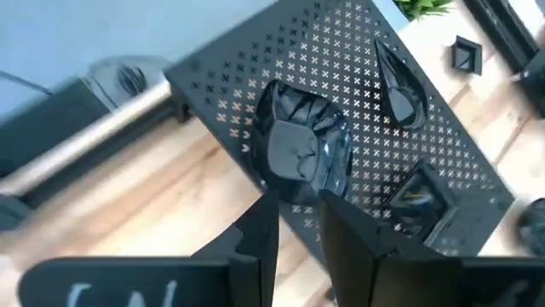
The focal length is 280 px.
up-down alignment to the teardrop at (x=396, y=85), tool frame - up 2.9 centimetres
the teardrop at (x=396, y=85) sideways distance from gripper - right 10.4 centimetres
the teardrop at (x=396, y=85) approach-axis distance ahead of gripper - 17.0 centimetres
